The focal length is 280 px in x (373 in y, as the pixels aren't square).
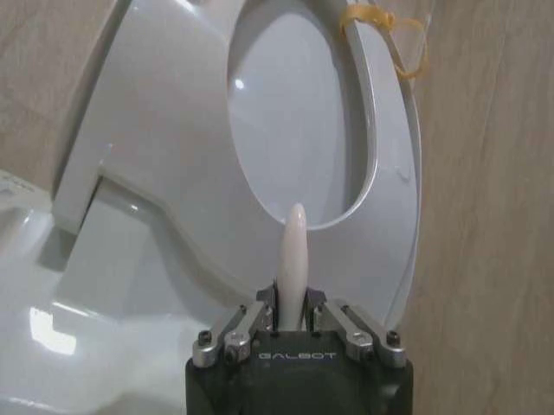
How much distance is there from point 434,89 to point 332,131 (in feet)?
1.931

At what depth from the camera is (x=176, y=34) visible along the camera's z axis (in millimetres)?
257

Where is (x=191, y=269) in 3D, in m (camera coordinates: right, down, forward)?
(-0.089, 0.044, 0.293)

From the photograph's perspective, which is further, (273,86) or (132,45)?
(273,86)

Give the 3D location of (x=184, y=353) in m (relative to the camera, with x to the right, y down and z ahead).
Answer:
(-0.090, 0.103, 0.273)

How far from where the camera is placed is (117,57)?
0.779 ft

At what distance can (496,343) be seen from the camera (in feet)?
1.659

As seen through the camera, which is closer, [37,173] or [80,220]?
[80,220]

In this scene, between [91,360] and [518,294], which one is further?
[518,294]

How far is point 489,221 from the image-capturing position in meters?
0.582

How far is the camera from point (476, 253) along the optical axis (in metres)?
0.582

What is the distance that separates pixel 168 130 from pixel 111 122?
0.046 meters

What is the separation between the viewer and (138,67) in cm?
24.4

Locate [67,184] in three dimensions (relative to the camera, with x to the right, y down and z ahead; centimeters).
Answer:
(-17.7, -1.8, 23.9)

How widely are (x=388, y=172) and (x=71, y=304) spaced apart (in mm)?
358

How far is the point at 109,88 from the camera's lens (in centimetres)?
23.8

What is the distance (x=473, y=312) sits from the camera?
55.3 centimetres

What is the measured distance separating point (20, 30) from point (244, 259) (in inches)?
20.22

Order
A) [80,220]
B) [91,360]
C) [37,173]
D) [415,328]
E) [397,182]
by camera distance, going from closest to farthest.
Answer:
[91,360] < [80,220] < [397,182] < [37,173] < [415,328]

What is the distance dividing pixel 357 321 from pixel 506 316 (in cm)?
52.4

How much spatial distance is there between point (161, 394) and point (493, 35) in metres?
0.941

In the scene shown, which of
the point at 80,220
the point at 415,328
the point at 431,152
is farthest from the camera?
the point at 431,152

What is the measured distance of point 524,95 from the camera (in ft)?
1.993
